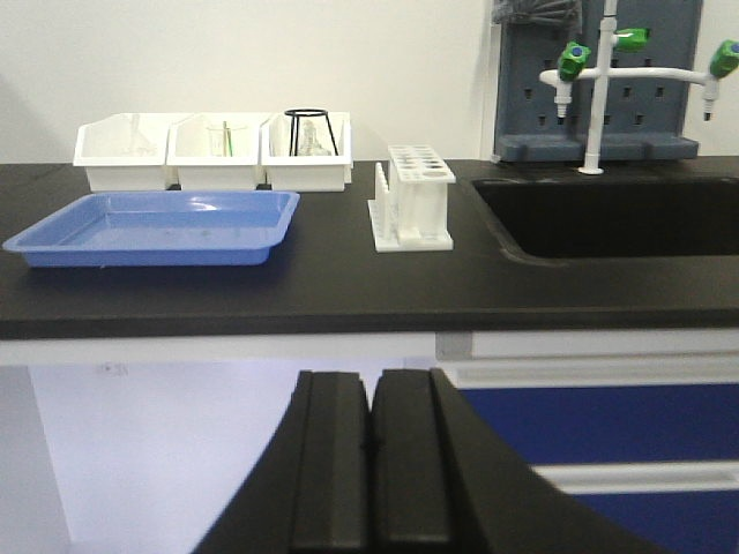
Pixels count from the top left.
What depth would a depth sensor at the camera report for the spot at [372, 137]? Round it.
125 cm from the camera.
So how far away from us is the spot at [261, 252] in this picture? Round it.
It's roughly 68 cm from the lens.
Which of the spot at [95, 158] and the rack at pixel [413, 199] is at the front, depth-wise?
Closer: the rack at pixel [413, 199]
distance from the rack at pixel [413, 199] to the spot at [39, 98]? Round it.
I'd say 93 cm.
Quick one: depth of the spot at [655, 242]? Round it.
Its depth is about 110 cm.
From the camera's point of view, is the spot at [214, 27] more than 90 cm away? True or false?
true
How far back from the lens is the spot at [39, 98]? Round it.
Somewhere near 122 cm.
